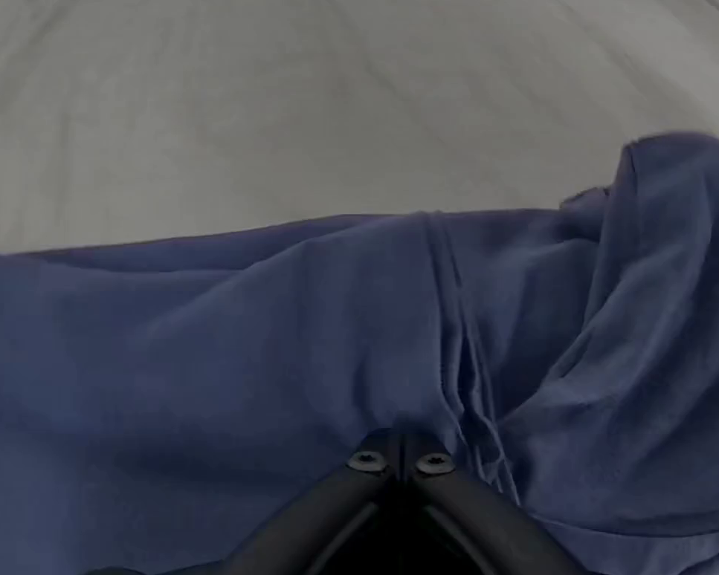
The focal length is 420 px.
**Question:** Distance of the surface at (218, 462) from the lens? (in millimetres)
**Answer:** 116 mm

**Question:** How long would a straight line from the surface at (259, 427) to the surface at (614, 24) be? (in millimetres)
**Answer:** 438 mm

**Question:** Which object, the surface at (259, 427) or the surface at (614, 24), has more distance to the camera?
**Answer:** The surface at (614, 24)

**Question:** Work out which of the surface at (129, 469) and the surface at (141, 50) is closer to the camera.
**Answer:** The surface at (129, 469)

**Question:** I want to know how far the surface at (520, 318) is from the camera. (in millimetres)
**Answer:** 134 mm

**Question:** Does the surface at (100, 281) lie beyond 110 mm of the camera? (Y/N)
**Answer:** Y

